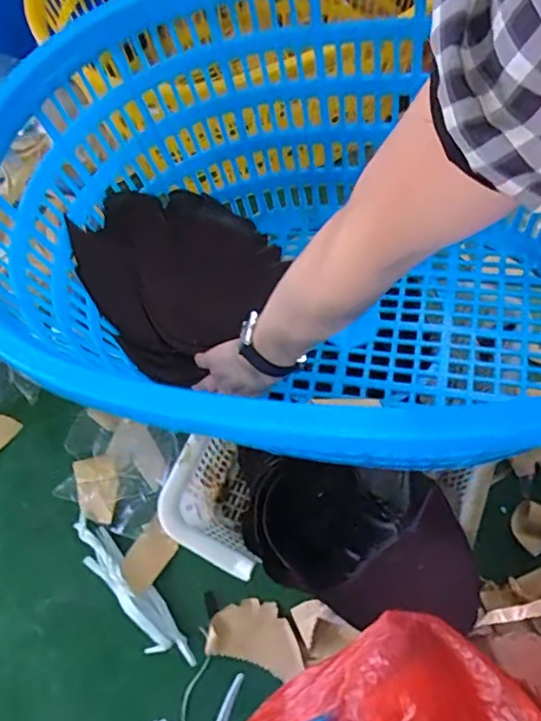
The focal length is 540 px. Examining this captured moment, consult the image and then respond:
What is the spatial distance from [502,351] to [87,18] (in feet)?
1.801

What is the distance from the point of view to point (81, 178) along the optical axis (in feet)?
1.954

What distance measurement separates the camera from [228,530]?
718 millimetres

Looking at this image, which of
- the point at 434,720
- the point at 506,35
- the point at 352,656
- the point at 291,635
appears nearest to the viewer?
the point at 506,35

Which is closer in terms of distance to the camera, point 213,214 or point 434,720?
point 434,720

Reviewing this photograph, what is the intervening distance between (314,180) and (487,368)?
333 mm

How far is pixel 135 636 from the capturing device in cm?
71.0

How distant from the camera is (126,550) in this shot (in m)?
0.723

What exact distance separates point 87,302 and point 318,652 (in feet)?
1.629

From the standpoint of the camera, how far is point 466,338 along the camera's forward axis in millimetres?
625

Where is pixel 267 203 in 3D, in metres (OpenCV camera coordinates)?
(-0.004, -0.217, 0.750)

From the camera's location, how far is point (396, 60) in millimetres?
586

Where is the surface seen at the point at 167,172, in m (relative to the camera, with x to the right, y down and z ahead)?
(-0.127, -0.232, 0.674)

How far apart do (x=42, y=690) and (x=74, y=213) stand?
56.9cm

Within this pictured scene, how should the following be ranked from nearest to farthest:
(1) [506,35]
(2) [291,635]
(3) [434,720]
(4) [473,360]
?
(1) [506,35]
(3) [434,720]
(4) [473,360]
(2) [291,635]

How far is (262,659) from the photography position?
2.190ft

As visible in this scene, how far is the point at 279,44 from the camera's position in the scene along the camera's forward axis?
59.3cm

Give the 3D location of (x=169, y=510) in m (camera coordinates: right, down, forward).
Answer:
(-0.116, 0.172, 0.624)

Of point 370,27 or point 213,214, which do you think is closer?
point 370,27

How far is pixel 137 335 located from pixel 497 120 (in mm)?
494

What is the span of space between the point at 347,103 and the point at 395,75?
0.059m

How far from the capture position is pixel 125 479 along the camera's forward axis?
29.82 inches

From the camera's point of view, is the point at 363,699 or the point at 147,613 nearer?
the point at 363,699
